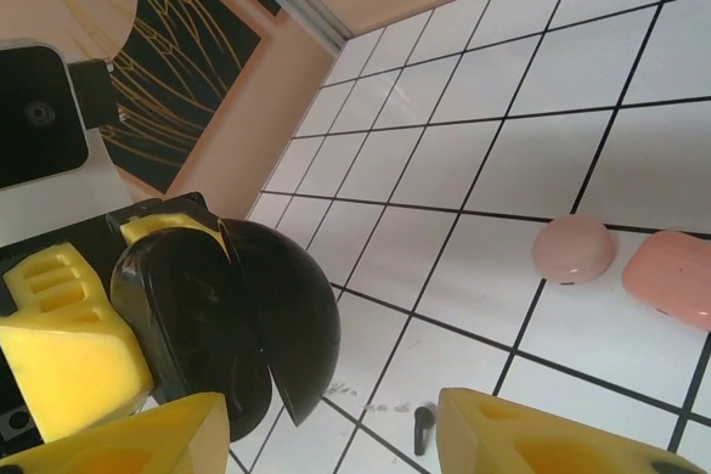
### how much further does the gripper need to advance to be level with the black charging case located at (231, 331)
1.1 centimetres.

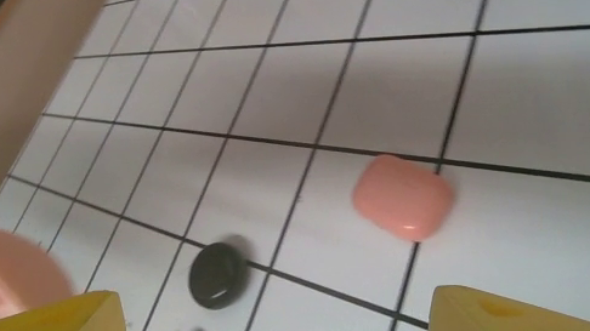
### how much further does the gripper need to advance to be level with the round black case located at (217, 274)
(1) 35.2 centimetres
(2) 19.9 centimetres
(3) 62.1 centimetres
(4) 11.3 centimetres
(2) 19.9 centimetres

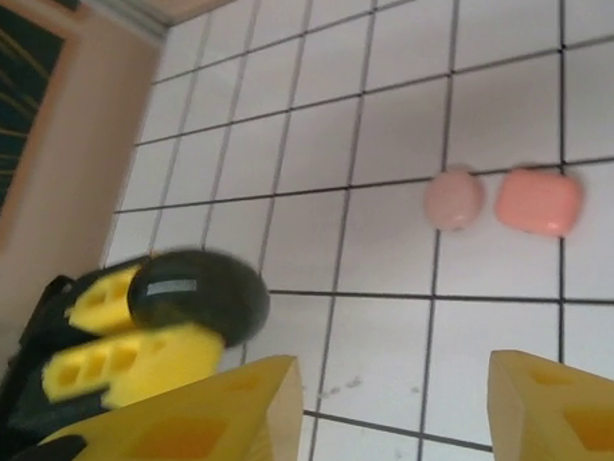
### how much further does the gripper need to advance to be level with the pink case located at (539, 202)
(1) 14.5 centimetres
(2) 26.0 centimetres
(2) 26.0 centimetres

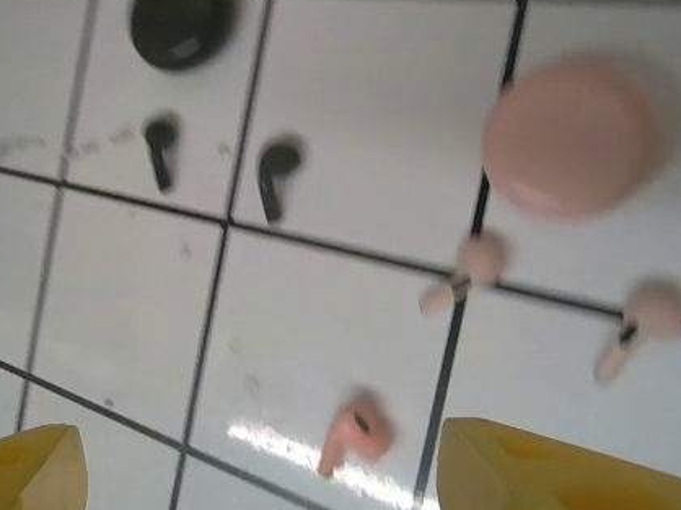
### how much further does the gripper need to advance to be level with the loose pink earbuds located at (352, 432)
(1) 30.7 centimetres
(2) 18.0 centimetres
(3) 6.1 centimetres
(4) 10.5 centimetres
(4) 10.5 centimetres

